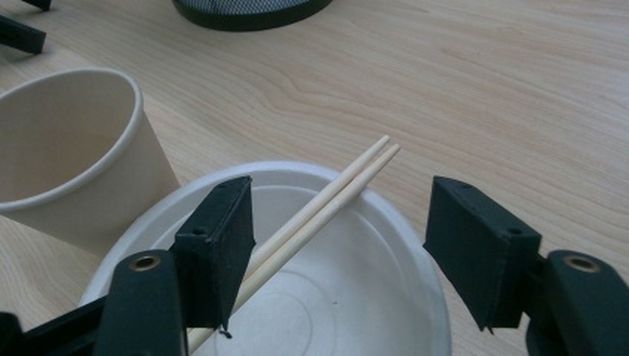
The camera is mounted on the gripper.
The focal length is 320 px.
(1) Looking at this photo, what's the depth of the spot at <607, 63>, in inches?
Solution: 9.8in
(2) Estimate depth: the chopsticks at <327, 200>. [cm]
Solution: 14.3cm
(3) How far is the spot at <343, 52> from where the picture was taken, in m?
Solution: 0.282m
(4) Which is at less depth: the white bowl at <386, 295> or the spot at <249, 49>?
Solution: the white bowl at <386, 295>
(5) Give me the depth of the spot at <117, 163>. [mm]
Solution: 120mm
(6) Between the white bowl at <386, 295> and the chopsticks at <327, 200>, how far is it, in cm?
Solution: 5.0cm
